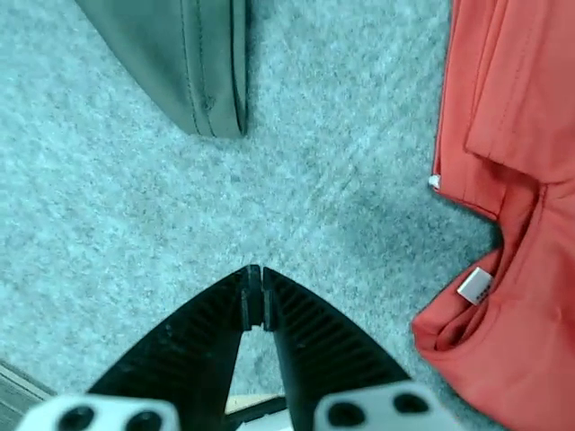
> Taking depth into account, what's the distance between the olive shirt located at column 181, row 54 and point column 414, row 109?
9.6 cm
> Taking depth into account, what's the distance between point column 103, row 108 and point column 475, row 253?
17.6 cm
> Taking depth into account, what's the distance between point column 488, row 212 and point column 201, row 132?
12.7 cm
